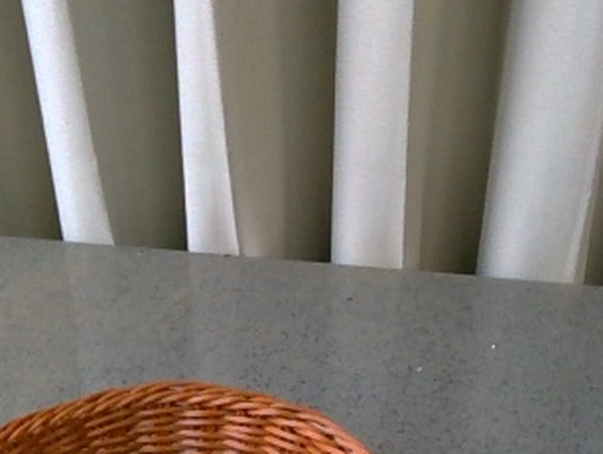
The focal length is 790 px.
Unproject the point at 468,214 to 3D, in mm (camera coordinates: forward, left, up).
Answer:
(684, -144, 10)

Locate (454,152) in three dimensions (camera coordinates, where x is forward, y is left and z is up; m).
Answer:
(0.653, -0.125, 0.059)

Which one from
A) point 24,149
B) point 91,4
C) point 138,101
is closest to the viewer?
point 91,4

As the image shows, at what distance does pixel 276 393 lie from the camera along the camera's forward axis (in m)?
0.52

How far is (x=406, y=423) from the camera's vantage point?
1.601 feet

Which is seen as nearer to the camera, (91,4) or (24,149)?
(91,4)

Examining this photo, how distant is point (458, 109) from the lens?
2.089 ft

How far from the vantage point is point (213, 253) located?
70.8cm

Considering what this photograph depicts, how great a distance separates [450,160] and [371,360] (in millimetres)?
193

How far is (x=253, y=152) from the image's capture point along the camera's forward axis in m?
0.65

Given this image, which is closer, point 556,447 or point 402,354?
point 556,447

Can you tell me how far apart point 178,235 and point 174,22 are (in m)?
0.19

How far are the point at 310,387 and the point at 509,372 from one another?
14.1 cm

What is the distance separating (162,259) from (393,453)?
1.043ft

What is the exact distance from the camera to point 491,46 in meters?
0.62

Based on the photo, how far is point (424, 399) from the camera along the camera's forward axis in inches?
20.10

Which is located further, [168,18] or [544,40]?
[168,18]

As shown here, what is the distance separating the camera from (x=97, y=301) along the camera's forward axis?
632 millimetres

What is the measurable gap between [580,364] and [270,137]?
297 millimetres

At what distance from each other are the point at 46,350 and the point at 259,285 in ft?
0.59

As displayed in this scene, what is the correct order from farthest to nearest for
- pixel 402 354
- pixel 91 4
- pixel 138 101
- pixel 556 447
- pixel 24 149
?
pixel 24 149
pixel 138 101
pixel 91 4
pixel 402 354
pixel 556 447

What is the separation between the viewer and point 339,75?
622 millimetres

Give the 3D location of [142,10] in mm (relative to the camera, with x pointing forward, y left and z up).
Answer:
(642, 124, 167)
